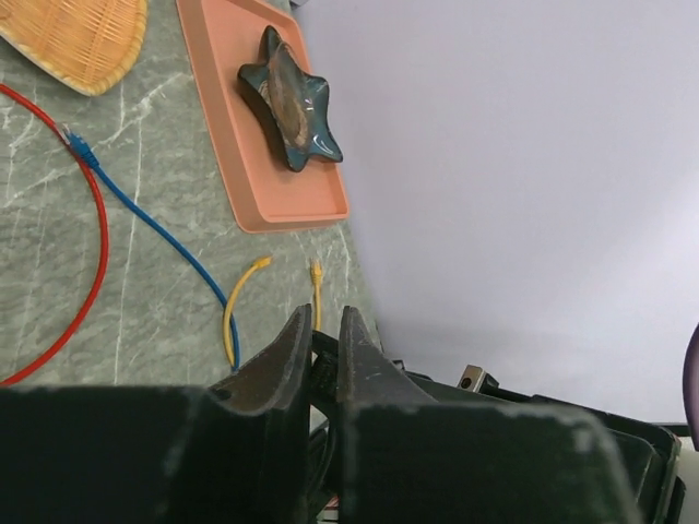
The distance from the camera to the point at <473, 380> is 20.8 cm.
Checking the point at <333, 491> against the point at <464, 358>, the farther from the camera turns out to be the point at <464, 358>.
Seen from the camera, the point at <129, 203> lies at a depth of 41.5 cm.
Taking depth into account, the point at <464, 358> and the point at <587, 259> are 26.4 cm apart.
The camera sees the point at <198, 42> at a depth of 52.7 cm.
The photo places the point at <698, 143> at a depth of 56.2 cm.
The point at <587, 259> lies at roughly 64.8 cm from the camera.
